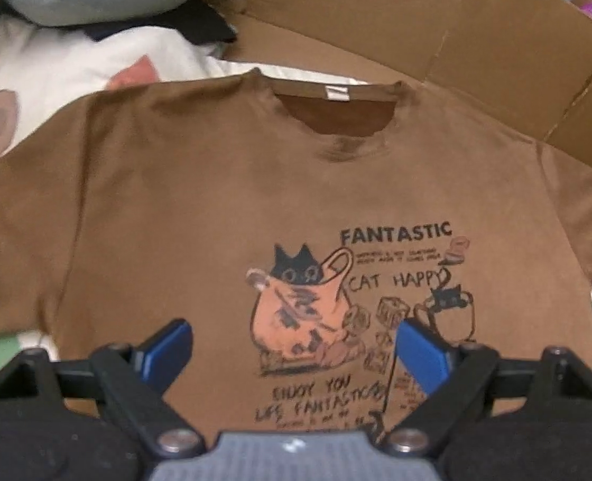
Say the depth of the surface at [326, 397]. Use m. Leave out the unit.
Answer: 0.288
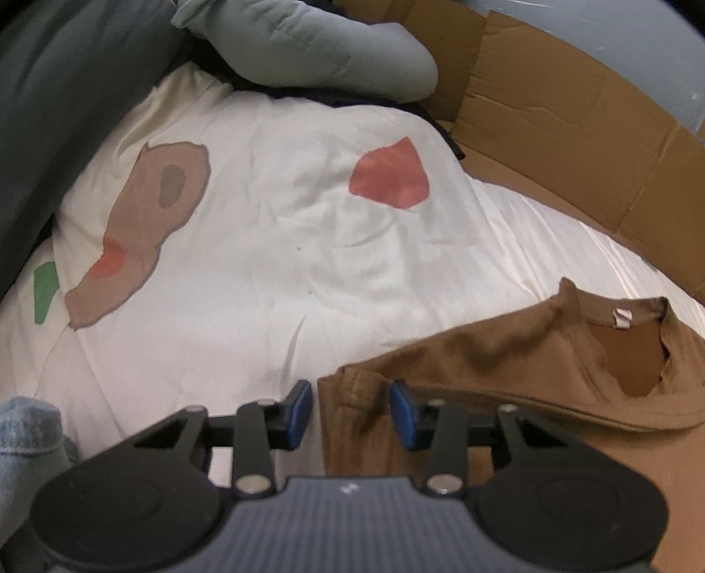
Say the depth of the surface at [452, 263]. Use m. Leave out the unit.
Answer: 0.219
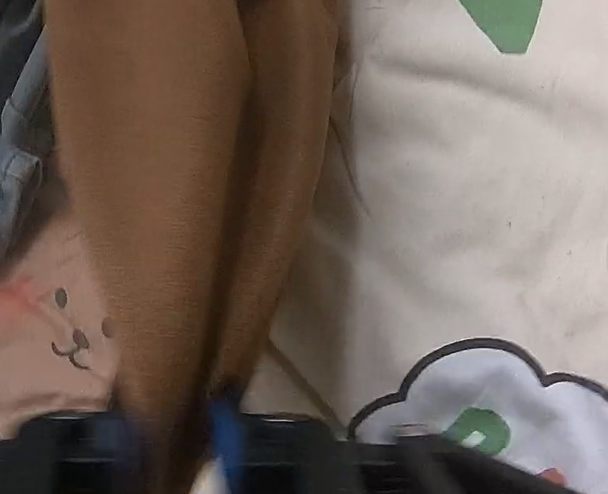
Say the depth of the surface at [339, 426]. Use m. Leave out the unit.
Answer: 0.235
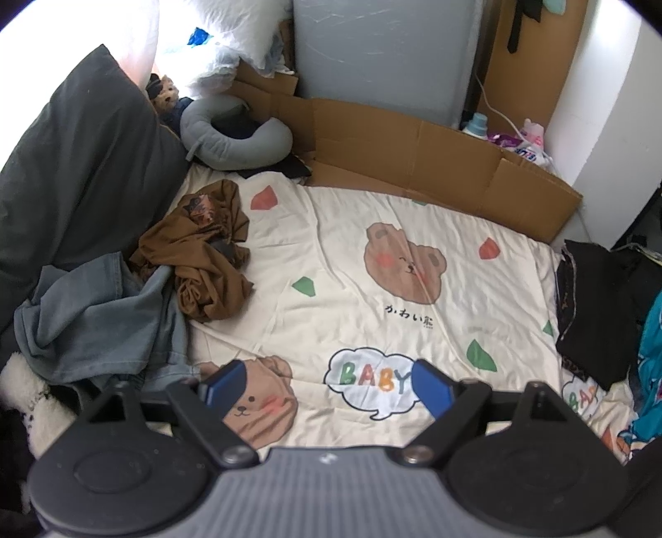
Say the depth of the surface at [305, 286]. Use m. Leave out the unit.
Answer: 0.542
